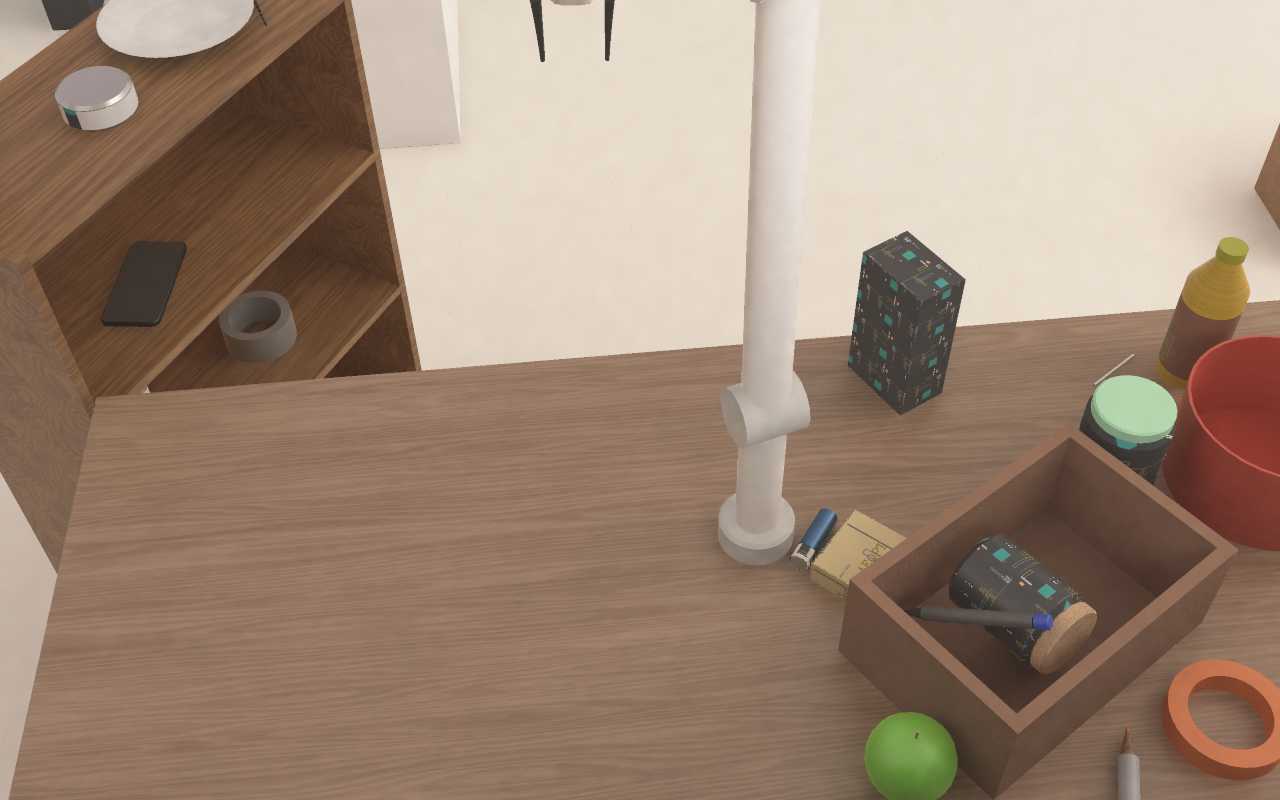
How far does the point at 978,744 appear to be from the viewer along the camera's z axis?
1232 millimetres

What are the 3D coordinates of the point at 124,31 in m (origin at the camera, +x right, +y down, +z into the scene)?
(-0.628, -0.449, 1.714)

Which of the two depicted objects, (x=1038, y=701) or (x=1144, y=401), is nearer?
(x=1038, y=701)

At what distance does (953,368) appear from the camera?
161.5cm

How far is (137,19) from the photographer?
1.738 m

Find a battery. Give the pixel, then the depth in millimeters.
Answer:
[813, 539], 1430 millimeters

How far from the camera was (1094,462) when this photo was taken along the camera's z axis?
4.510 ft

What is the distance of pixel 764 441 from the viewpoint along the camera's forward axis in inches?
51.61

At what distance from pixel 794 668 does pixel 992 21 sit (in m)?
2.614

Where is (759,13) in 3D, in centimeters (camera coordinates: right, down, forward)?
(8.5, -27.5, 100.0)

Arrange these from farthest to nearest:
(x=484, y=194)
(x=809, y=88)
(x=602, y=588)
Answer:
(x=484, y=194) → (x=602, y=588) → (x=809, y=88)

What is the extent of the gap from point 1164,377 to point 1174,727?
464 millimetres

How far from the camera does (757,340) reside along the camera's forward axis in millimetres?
1221

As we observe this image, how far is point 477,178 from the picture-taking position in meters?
3.160

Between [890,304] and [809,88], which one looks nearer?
[809,88]

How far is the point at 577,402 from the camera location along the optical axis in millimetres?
1589

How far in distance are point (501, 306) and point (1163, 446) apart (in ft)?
5.625

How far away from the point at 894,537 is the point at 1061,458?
18.4cm
